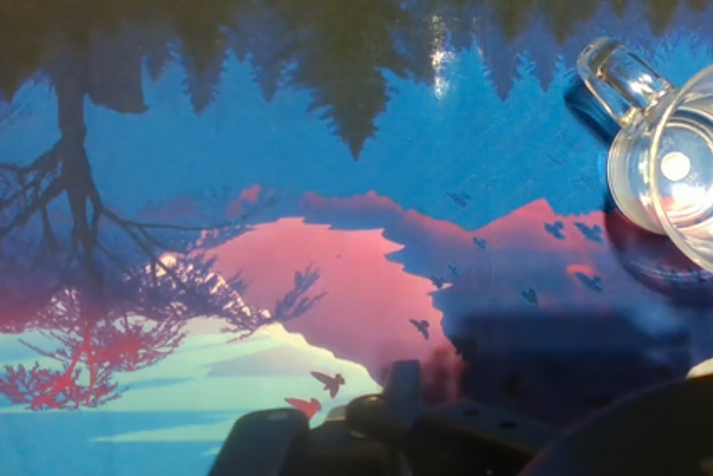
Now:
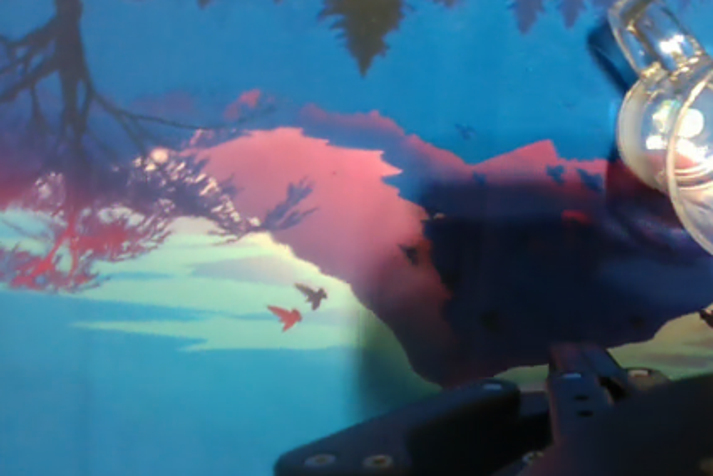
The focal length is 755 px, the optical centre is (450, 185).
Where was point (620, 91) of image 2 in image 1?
[605, 143]
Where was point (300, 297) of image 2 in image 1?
[318, 385]
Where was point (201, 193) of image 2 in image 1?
[211, 292]
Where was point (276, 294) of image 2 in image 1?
[294, 385]
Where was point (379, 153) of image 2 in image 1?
[379, 231]
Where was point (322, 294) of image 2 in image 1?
[339, 379]
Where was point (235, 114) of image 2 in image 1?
[237, 211]
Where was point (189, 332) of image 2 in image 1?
[210, 436]
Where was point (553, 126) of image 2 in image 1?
[545, 184]
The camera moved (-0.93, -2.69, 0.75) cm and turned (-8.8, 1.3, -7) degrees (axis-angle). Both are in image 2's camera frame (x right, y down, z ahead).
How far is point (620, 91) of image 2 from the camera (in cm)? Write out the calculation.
Match in image 1: (605, 143)
Lens distortion: small
With the camera's turn undone = (605, 143) rotated by (8.8, -1.3, 7) degrees = (601, 44)
Disparity in y = 44 − 91 = -47 px
Pixels from centre = 44 − 185 = -141 px
Depth = (focal length × move down − pixels from centre × move ahead) ÷ disparity = (755 × (-2.69) − (-141) × 0.75) ÷ (-47) = (-2030.95 − (-105.75)) ÷ (-47) = -1925.2 ÷ (-47) = 41.0 cm
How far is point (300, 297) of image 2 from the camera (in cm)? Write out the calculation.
Match in image 1: (318, 385)
Lens distortion: small
With the camera's turn undone = (318, 385) rotated by (8.8, -1.3, 7) degrees = (288, 248)
Disparity in y = 248 − 297 = -49 px
Pixels from centre = 248 − 185 = 63 px
Depth = (focal length × move down − pixels from centre × move ahead) ÷ disparity = (755 × (-2.69) − 63 × 0.75) ÷ (-49) = (-2030.95 − 47.25) ÷ (-49) = -2078.2 ÷ (-49) = 42.4 cm
